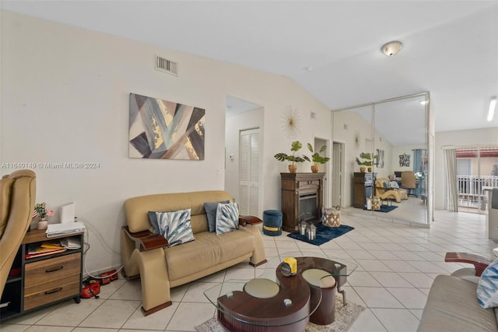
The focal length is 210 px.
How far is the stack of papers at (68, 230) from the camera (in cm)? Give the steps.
Endpoints: (45, 232), (85, 225)
Actual size ≈ 37.4 cm
Apparent size = sqrt((85 - 45)^2 + (232 - 225)^2) = 41 px
Distance = focal length * actual size / apparent size = 210 * 37.4 / 41 = 191.6 cm
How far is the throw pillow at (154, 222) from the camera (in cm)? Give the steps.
Endpoints: (151, 211), (155, 233)
Actual size ≈ 24.9 cm
Apparent size = sqrt((155 - 151)^2 + (233 - 211)^2) = 22 px
Distance = focal length * actual size / apparent size = 210 * 24.9 / 22 = 237.7 cm
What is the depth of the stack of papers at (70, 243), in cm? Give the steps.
Endpoints: (60, 243), (80, 243)
Actual size ≈ 19.0 cm
Apparent size = 80 - 60 = 20 px
Distance = focal length * actual size / apparent size = 210 * 19.0 / 20 = 199.5 cm
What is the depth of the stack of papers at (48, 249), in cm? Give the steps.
Endpoints: (25, 255), (65, 247)
Actual size ≈ 36.0 cm
Apparent size = sqrt((65 - 25)^2 + (255 - 247)^2) = 41 px
Distance = focal length * actual size / apparent size = 210 * 36.0 / 41 = 184.4 cm
